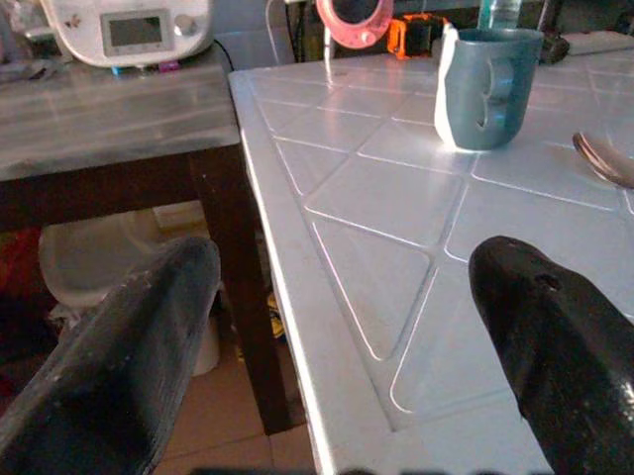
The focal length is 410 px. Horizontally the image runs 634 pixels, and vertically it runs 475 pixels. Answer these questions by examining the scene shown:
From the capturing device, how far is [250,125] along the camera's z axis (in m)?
0.455

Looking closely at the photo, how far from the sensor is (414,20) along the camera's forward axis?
652 mm

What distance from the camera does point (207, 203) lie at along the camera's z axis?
49.9 cm

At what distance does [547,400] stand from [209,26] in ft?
2.635

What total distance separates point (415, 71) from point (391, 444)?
57.4 centimetres

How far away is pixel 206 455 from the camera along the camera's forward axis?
840mm

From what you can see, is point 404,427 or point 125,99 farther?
point 125,99

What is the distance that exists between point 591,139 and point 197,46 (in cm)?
64.5

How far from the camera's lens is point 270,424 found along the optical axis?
84.9 cm

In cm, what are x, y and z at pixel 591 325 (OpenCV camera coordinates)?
(4.5, 1.4, 6.6)

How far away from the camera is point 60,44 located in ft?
2.686

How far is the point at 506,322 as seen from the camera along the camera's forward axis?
0.084 m

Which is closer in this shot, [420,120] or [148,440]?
[148,440]

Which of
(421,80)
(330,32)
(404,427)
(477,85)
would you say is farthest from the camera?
(330,32)

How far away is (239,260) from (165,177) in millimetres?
160

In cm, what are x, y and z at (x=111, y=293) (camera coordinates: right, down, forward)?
(-3.7, 1.0, 7.1)

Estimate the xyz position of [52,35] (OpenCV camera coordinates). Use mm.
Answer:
(-534, -412, 806)

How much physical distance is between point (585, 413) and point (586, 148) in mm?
305

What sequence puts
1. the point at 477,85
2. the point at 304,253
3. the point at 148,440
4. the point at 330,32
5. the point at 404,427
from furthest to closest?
the point at 330,32, the point at 477,85, the point at 304,253, the point at 404,427, the point at 148,440

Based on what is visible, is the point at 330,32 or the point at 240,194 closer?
the point at 240,194

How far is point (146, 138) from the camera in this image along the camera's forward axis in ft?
1.438

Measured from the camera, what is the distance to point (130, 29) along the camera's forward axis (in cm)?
70.0

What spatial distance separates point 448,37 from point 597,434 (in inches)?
12.99
